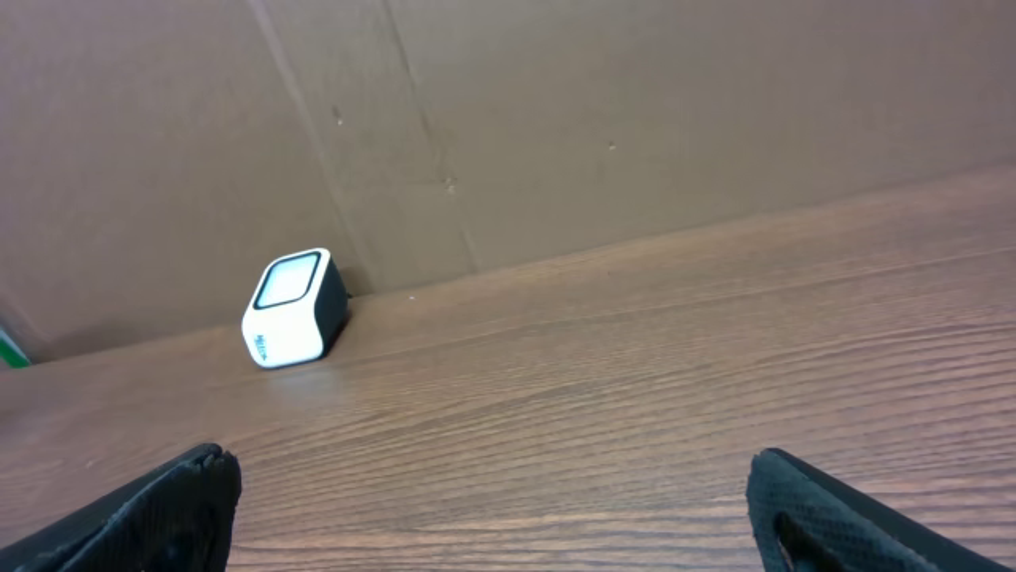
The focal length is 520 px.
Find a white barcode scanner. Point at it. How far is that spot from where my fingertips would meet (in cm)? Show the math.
Where the fingertips would meet: at (502, 472), depth ≈ 9.5 cm
White barcode scanner: at (294, 316), depth ≈ 54.7 cm
Ahead = object depth - fingertip depth = 54.7 - 9.5 = 45.2 cm
Right of the fingertips ≈ -22.2 cm
Down from the fingertips ≈ 0.1 cm
Straight-line distance = sqrt(ahead^2 + right^2 + down^2) = sqrt(45.2^2 + (-22.2)^2 + 0.1^2) = 50.4 cm
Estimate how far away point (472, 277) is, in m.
0.651
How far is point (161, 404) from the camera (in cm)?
57.7
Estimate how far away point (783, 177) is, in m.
0.559
